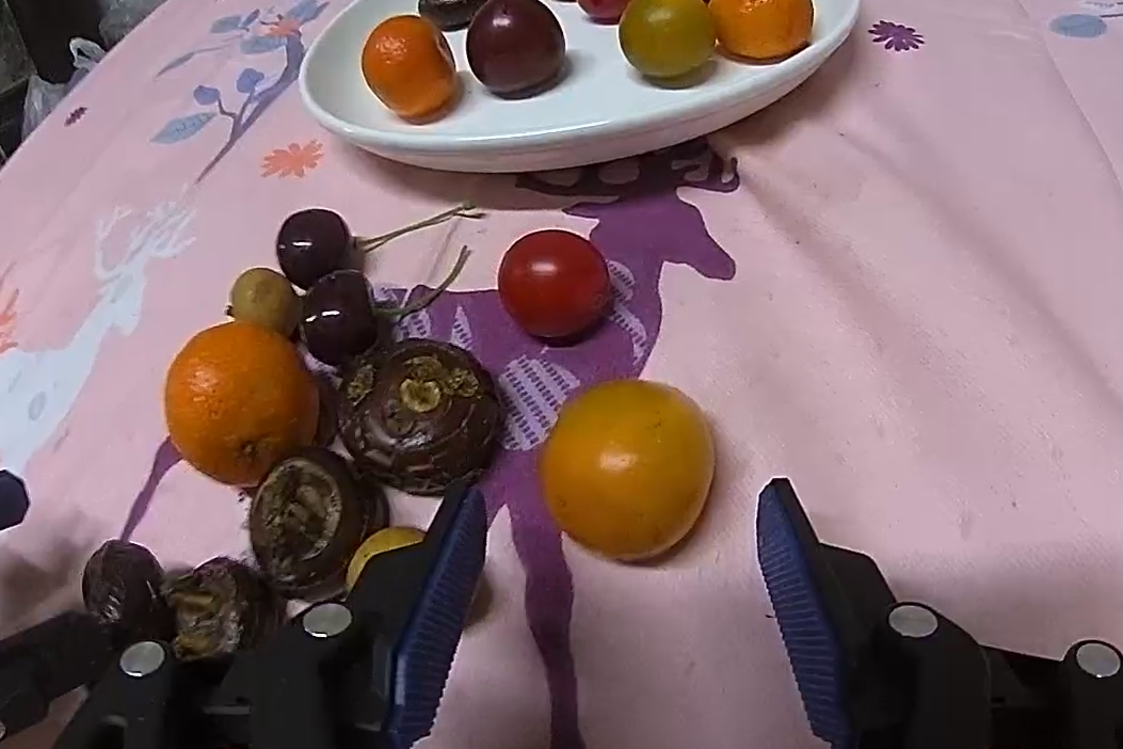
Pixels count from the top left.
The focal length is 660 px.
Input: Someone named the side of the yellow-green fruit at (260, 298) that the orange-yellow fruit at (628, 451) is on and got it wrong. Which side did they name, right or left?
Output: Left.
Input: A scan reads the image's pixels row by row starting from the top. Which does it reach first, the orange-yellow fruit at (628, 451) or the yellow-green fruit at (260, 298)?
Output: The yellow-green fruit.
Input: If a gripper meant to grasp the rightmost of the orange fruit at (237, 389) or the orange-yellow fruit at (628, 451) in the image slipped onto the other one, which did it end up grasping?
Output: The orange fruit.
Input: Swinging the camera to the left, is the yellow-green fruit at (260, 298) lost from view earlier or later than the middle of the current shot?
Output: Later.
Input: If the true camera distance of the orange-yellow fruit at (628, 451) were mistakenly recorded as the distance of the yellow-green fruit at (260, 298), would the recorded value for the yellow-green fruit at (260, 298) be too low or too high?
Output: Too low.
